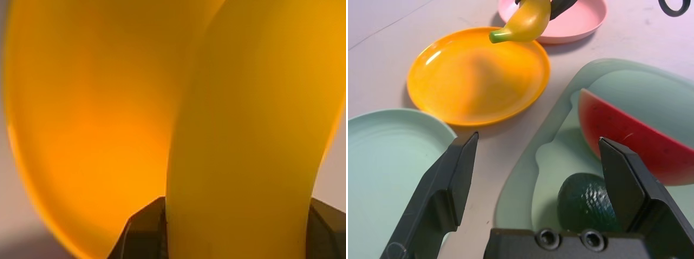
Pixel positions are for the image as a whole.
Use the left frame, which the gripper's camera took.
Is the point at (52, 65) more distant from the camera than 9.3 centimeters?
yes
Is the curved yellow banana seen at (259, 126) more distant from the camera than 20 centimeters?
no
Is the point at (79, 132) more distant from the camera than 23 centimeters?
no
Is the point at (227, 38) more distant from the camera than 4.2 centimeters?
yes
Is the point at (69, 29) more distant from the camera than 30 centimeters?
no
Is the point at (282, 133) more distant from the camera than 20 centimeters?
no
